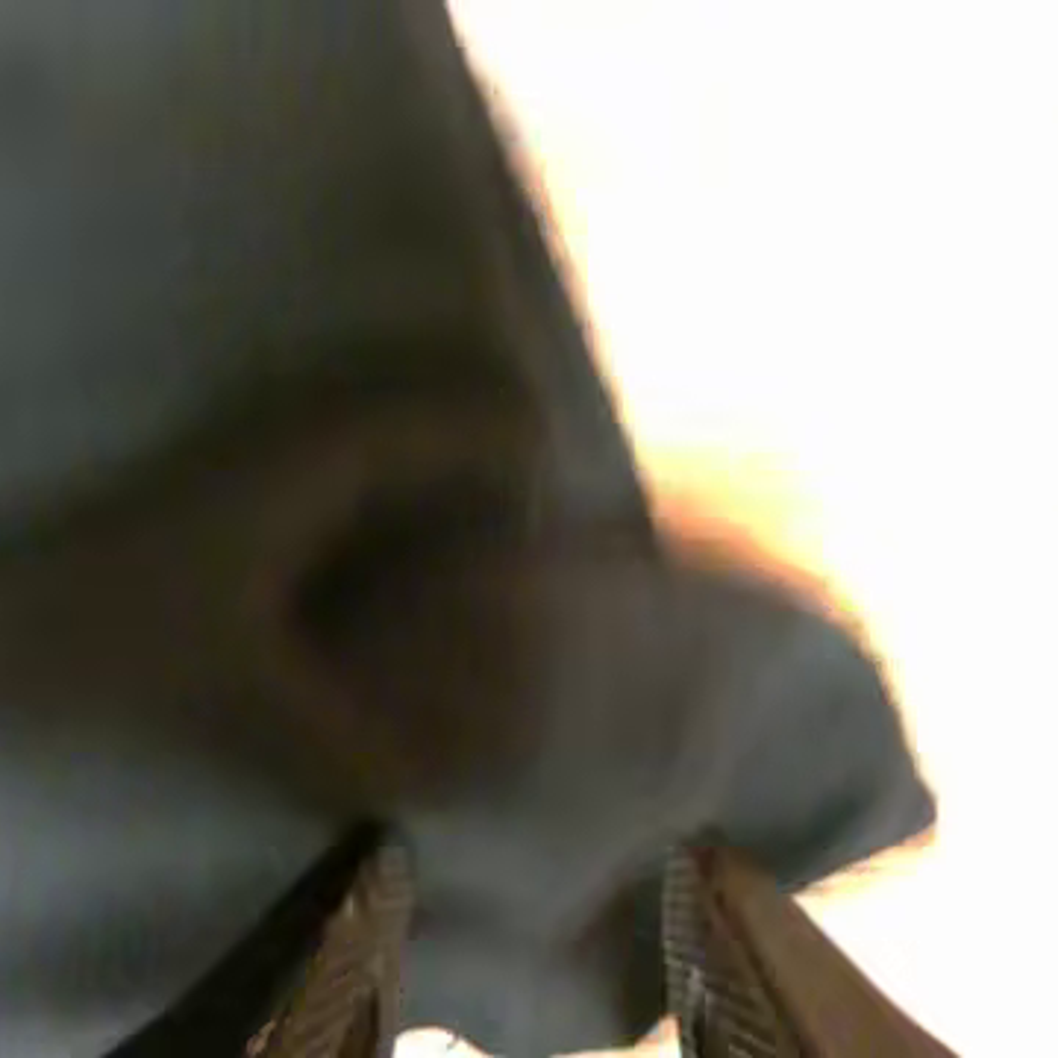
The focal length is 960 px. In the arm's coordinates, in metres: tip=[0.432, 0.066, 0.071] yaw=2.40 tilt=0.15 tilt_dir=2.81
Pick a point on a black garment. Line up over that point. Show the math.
Black garment: pixel (139, 568)
Going straight down, the gripper lands at: (479, 595)
Error right in the image ≈ -0.053 m
Error up in the image ≈ 0.007 m
Image right, in the arm's axes = (cos(yaw), sin(yaw)) = (cos(2.40), sin(2.40)) = (-0.737, 0.675)
Image up, in the arm's axes = (-sin(yaw), cos(yaw)) = (-0.675, -0.737)
Move = error right × image right + error up × image up = -0.053 × (-0.737, 0.675) + 0.007 × (-0.675, -0.737) = (0.034, -0.041) m
Goal = tip + move = (0.432, 0.066) + (0.034, -0.041) = (0.466, 0.025) m
Length of the move = √(0.034² + (-0.041)²) = 0.053 m
Lined up before the move (within 0.02 m)? 0.053 ≥ 0.02, so no
